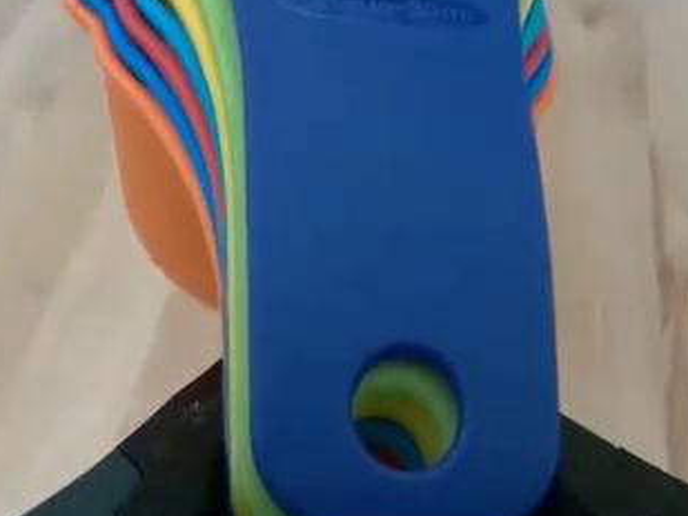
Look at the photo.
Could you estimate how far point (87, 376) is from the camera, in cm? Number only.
26.8

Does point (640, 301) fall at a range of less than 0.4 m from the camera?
Yes.

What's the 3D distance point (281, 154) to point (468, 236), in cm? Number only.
2.3

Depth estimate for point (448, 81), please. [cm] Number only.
9.1

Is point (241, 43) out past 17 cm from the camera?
No.

